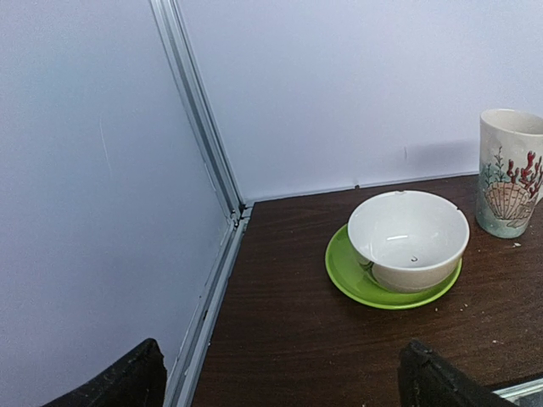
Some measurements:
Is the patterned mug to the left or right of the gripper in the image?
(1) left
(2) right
(2)
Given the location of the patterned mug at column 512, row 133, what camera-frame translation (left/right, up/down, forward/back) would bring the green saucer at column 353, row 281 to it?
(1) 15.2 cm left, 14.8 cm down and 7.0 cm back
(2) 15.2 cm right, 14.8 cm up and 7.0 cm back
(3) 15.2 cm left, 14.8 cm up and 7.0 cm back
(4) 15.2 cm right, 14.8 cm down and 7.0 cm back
(2)
